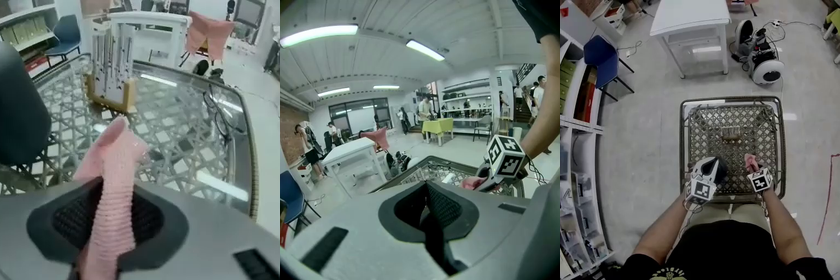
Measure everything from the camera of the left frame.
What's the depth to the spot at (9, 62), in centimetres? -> around 7.8 cm
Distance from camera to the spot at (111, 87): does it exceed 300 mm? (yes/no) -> no
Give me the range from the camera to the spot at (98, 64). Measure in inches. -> around 8.0 in
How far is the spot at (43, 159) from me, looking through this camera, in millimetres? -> around 175 mm
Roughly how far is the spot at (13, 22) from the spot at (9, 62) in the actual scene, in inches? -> around 81.4 in
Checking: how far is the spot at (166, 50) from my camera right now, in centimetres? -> around 79.7 cm
